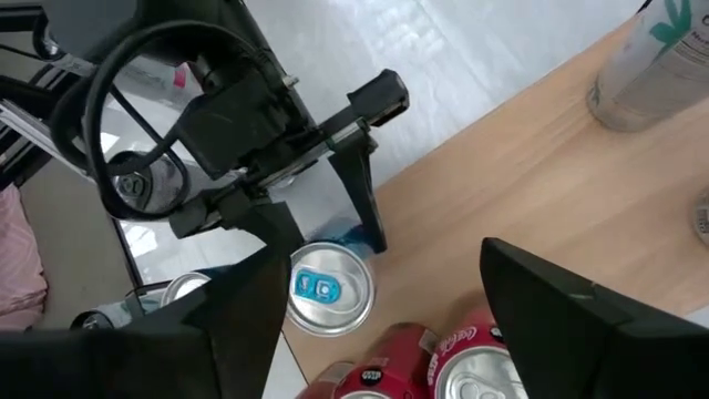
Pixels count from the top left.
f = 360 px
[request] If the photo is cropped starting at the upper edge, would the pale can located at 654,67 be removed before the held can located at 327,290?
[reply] Yes
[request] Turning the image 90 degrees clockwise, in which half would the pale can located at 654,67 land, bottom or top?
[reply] Bottom
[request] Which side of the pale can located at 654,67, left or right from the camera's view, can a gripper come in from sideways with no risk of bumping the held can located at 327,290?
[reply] Right
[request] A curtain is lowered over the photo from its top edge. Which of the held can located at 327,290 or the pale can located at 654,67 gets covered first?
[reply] The pale can
